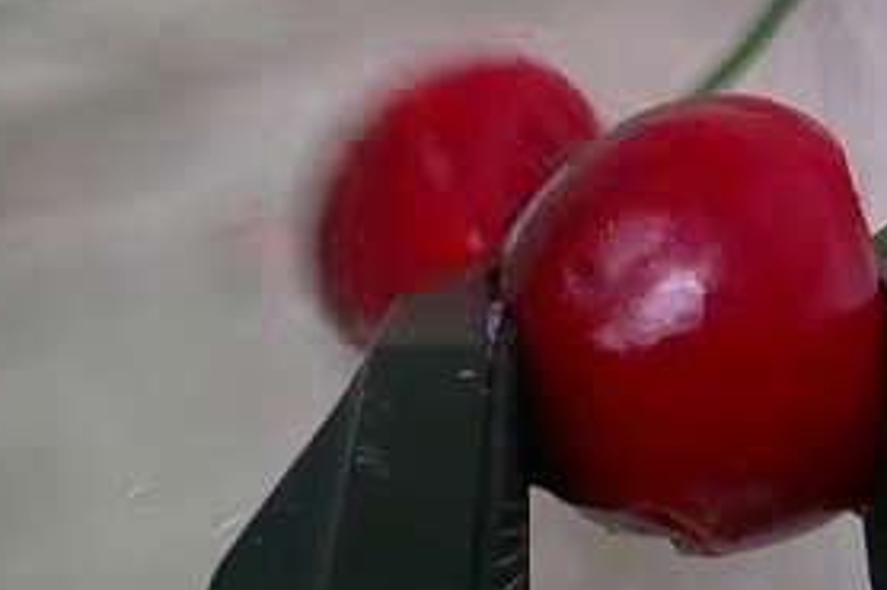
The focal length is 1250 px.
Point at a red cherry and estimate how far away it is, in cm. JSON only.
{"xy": [690, 279], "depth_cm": 8.0}
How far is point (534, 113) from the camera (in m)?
0.127
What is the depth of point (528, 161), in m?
0.124
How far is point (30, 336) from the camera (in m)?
0.131
